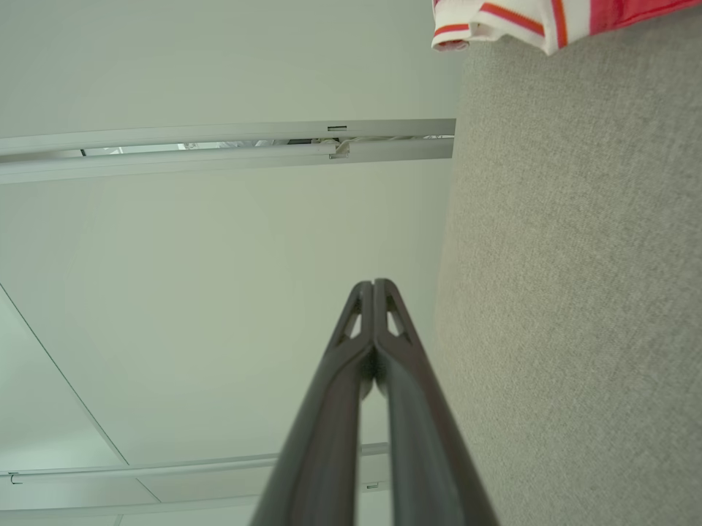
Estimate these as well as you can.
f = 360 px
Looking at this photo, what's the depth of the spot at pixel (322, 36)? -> 58.2 centimetres
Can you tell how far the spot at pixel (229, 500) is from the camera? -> 126.7 centimetres
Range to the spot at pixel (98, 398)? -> 97.0 centimetres
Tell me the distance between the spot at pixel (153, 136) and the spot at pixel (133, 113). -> 4.9 centimetres
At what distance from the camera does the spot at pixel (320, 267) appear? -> 81.3 centimetres
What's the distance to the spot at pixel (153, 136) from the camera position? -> 63.8 centimetres
